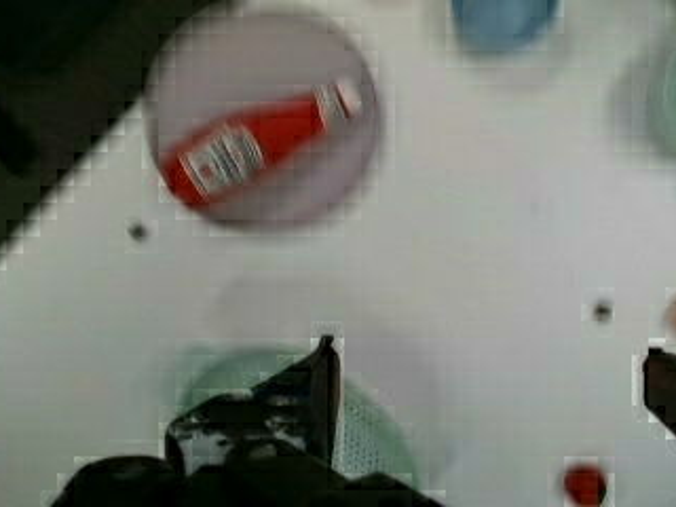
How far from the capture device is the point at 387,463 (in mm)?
569

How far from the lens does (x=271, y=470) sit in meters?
0.10

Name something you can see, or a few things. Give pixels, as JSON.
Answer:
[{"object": "strainer", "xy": [370, 429]}]

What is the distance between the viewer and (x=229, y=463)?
0.10 meters

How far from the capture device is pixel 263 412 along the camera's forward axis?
0.395 ft
